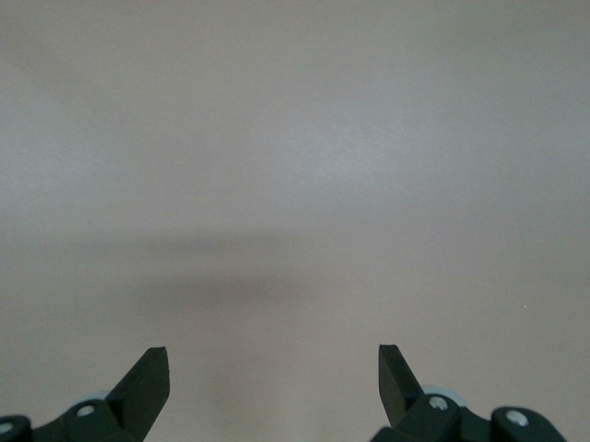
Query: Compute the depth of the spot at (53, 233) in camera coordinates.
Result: 64.0 centimeters.
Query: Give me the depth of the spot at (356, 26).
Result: 59.4 centimeters.
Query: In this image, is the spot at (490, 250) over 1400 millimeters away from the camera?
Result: No.
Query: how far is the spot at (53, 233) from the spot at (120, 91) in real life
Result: 28.2 centimeters.
